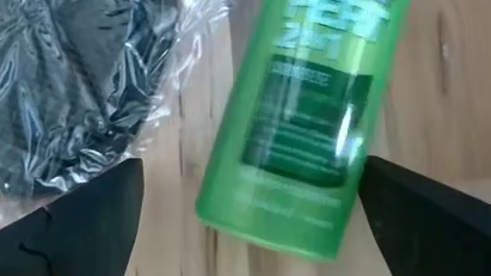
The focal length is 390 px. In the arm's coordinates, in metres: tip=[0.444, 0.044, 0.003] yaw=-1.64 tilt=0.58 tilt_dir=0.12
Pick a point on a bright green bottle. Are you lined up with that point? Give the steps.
Bright green bottle: at (311, 116)
Spot straight below the gripper: (259, 171)
Offset right in the image ≈ 0.013 m
Offset up in the image ≈ 0.012 m
Image right, in the arm's axes = (cos(yaw), sin(yaw)) = (cos(-1.64), sin(-1.64)) = (-0.069, -0.998)
Image up, in the arm's axes = (-sin(yaw), cos(yaw)) = (0.998, -0.069)
Move = offset right · image right + offset up · image up = 0.013 · (-0.069, -0.998) + 0.012 · (0.998, -0.069) = (0.011, -0.014) m
Target = tip + move = (0.444, 0.044) + (0.011, -0.014) = (0.455, 0.030) m
Length of the move = √(0.011² + (-0.014)²) = 0.018 m
Lined up (within 0.02 m)? 0.018 < 0.02, so yes
